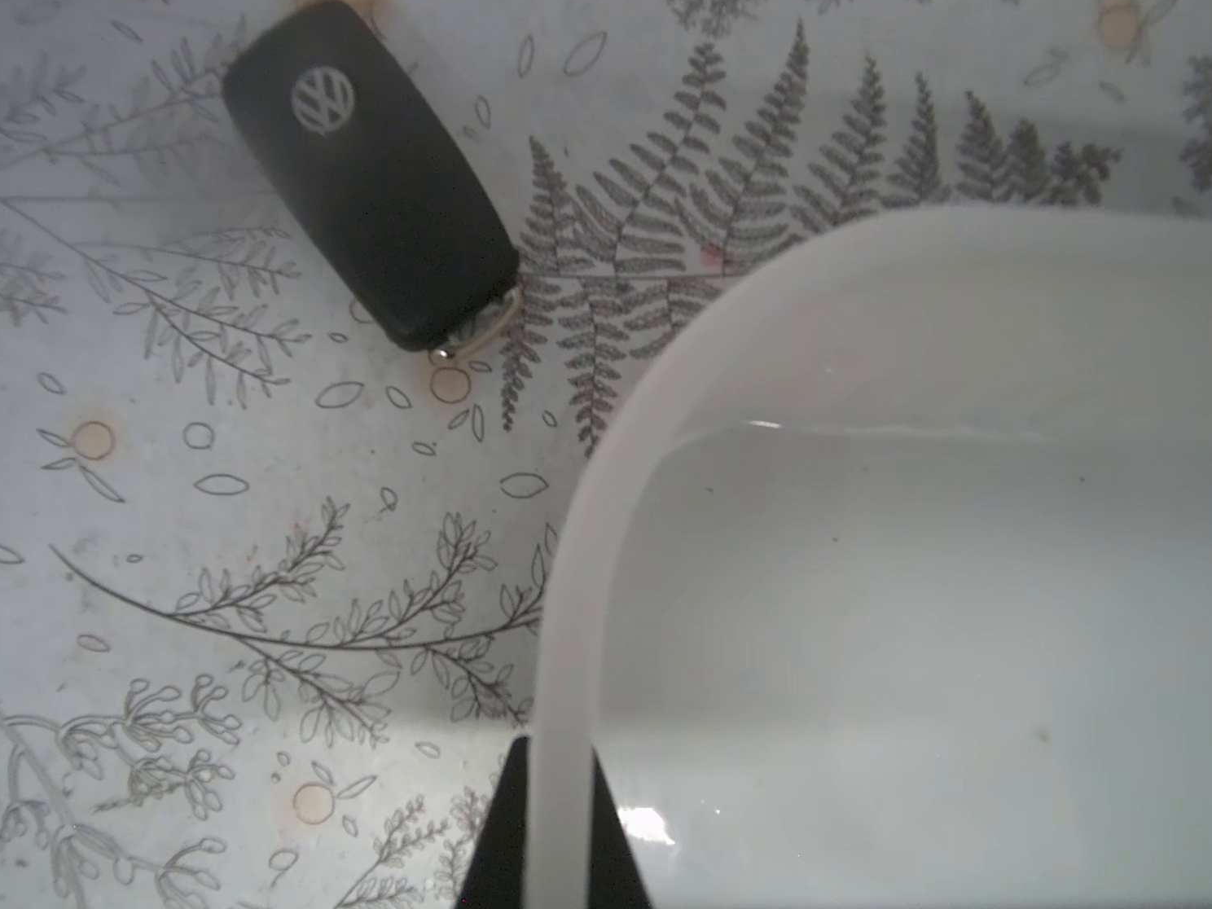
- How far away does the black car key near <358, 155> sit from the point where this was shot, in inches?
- Its depth is about 4.2 in.
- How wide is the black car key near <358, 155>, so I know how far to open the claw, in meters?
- Around 0.033 m, I'd say.
